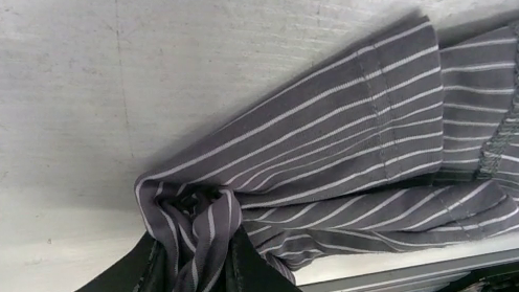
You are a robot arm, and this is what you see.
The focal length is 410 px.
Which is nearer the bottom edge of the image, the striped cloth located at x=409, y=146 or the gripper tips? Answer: the gripper tips
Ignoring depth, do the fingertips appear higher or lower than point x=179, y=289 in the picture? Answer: higher
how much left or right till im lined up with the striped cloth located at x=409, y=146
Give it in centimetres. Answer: right by 6.1 centimetres
